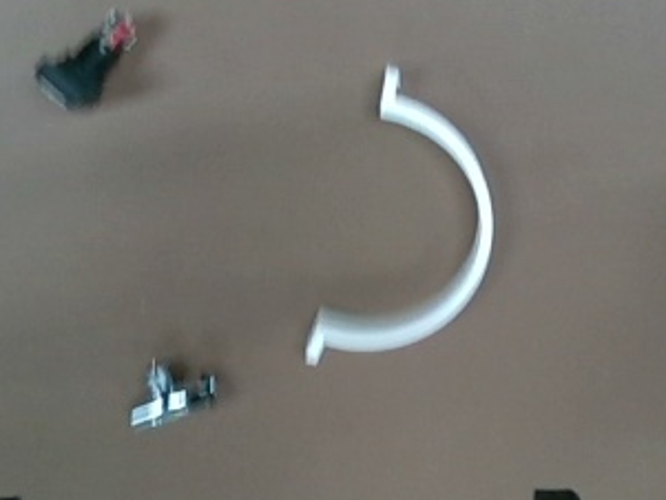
what is distance of pixel (x=133, y=220) to the camera
roughly 56.6 cm
How far away from the viewer does pixel (x=118, y=383) sit?
roughly 60.2 cm
What's the depth of pixel (x=328, y=441) in this frame?
roughly 60.4 cm
Tell me the distance from the viewpoint to pixel (x=107, y=202).
roughly 56.4 cm
Where along the depth axis is pixel (x=472, y=293), counting from the camera?
roughly 55.4 cm
In this picture, how far from the camera is pixel (x=425, y=1)?
roughly 51.1 cm
